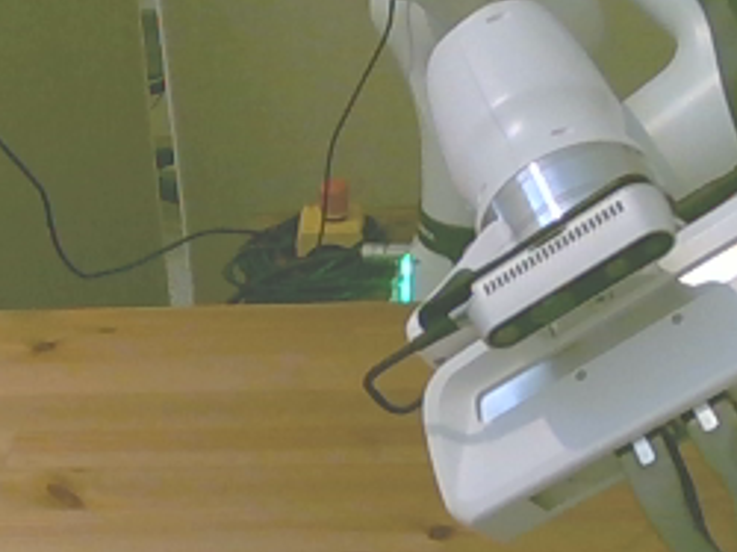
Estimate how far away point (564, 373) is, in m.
0.486
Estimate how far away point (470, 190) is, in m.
0.539
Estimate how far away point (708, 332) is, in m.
0.451
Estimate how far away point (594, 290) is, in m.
0.474
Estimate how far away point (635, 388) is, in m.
0.461
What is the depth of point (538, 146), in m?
0.510
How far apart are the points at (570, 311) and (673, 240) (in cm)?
5.3
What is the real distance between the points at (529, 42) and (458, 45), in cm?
3.6
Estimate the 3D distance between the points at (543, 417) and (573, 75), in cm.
16.9
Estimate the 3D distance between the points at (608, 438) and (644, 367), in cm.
3.2
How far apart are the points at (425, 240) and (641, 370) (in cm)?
14.0
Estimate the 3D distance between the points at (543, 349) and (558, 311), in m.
0.018
